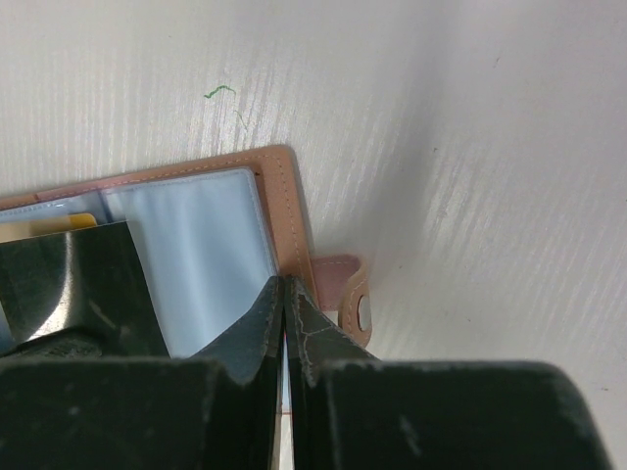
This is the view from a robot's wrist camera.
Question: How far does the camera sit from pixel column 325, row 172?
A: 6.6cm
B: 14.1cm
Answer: B

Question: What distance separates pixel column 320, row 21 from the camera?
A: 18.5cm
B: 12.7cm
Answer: B

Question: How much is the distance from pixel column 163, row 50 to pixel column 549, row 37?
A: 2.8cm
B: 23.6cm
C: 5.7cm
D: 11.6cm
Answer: D

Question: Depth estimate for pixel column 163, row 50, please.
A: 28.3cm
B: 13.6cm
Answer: B

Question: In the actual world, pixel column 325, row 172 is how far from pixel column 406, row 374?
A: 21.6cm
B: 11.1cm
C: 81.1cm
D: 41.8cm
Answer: B

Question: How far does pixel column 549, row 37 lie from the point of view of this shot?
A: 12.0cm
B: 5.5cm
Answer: A

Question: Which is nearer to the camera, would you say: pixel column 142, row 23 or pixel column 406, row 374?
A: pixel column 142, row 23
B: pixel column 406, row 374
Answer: B

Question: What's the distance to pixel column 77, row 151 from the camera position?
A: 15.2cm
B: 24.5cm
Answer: A

